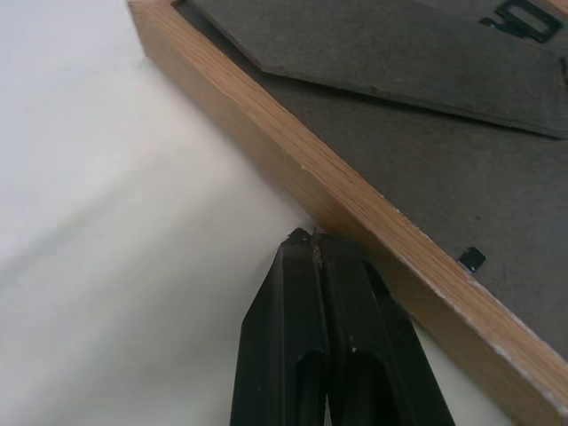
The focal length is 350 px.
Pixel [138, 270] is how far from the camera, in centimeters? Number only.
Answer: 9.7
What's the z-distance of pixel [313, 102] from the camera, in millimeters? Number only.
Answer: 101
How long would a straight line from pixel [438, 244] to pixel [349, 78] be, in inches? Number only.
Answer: 2.1
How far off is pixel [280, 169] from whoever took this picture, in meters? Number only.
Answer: 0.094
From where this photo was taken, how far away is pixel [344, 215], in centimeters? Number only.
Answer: 8.5
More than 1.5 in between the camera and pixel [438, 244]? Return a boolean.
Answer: True
